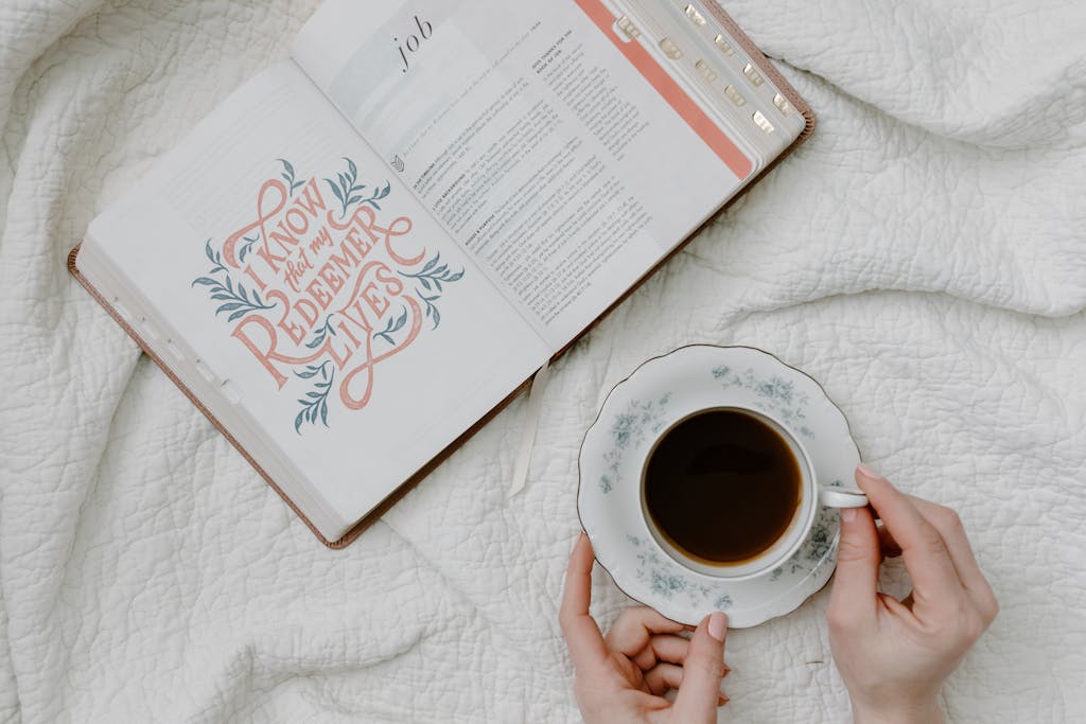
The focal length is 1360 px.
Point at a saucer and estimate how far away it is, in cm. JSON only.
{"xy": [633, 444], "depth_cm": 70.4}
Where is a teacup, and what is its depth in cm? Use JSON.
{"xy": [732, 493], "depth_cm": 70.0}
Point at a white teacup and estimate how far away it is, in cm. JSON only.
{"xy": [790, 531], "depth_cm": 69.0}
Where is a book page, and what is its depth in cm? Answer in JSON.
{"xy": [317, 290], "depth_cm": 71.6}
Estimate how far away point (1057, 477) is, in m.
0.721
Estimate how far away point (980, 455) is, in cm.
72.7
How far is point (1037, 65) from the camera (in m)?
0.702
